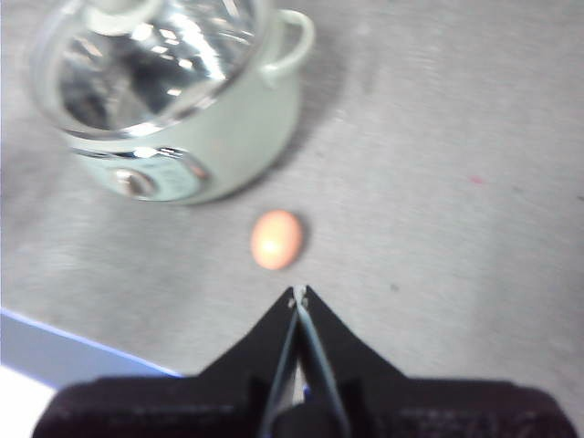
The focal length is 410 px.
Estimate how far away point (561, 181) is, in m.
0.383
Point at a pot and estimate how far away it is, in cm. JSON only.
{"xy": [196, 137], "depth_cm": 34.5}
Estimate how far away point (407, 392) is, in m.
0.056
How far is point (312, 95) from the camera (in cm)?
49.0
